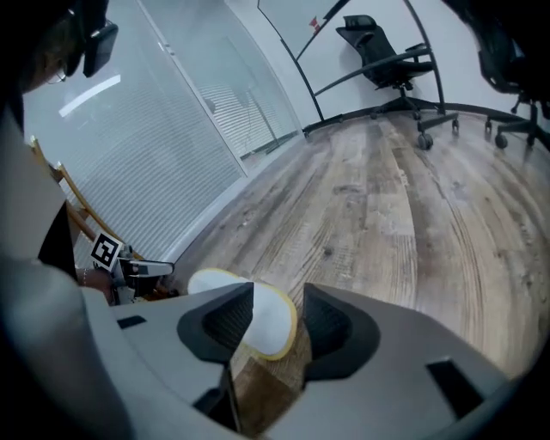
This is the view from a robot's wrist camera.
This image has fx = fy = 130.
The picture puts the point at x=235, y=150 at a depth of 775 millimeters.
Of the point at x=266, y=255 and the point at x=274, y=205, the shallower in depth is the point at x=266, y=255.
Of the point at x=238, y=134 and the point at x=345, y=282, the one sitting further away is the point at x=238, y=134.
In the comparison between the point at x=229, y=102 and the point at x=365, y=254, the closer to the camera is the point at x=365, y=254.
